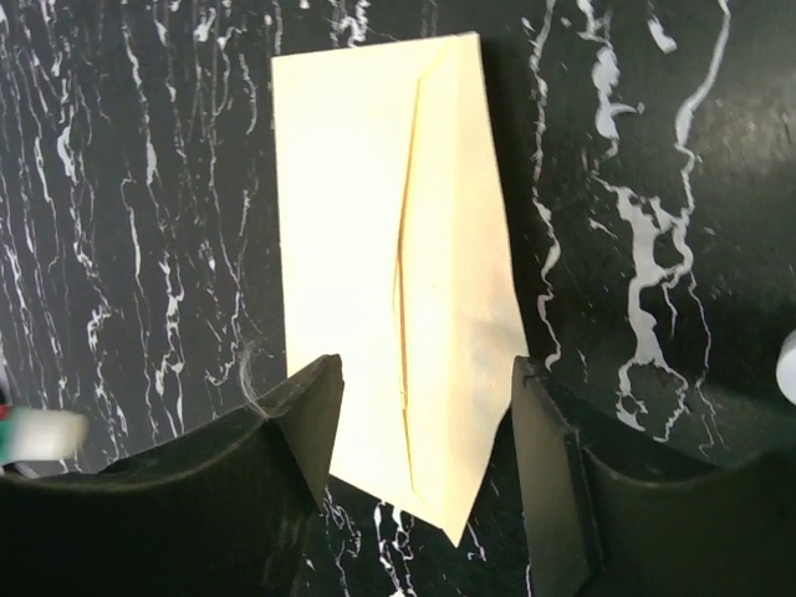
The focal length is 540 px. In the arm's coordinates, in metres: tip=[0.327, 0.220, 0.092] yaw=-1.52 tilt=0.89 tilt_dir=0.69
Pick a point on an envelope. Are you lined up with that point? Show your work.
Envelope: at (397, 270)
Spot straight below the gripper: (547, 316)
Error right in the picture: about -0.072 m
Error up in the picture: about 0.013 m
Picture right, in the arm's axes = (cos(yaw), sin(yaw)) = (cos(-1.52), sin(-1.52)) = (0.051, -0.999)
Picture up, in the arm's axes = (-sin(yaw), cos(yaw)) = (0.999, 0.051)
Move = error right * picture right + error up * picture up = -0.072 * (0.051, -0.999) + 0.013 * (0.999, 0.051) = (0.009, 0.073) m
Goal = tip + move = (0.327, 0.220) + (0.009, 0.073) = (0.336, 0.293) m
Distance to move = sqrt(0.009^2 + 0.073^2) = 0.074 m
Lined up (within 0.02 m)? 0.074 >= 0.02, so no
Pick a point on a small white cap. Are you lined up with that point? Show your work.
Small white cap: at (49, 432)
Spot straight below the gripper: (547, 316)
Error right in the picture: about -0.127 m
Error up in the picture: about -0.035 m
Picture right, in the arm's axes = (cos(yaw), sin(yaw)) = (cos(-1.52), sin(-1.52)) = (0.051, -0.999)
Picture up, in the arm's axes = (-sin(yaw), cos(yaw)) = (0.999, 0.051)
Move = error right * picture right + error up * picture up = -0.127 * (0.051, -0.999) + (-0.035) * (0.999, 0.051) = (-0.041, 0.125) m
Goal = tip + move = (0.327, 0.220) + (-0.041, 0.125) = (0.286, 0.345) m
Distance to move = sqrt((-0.041)^2 + 0.125^2) = 0.132 m
Lined up (within 0.02 m)? 0.132 >= 0.02, so no
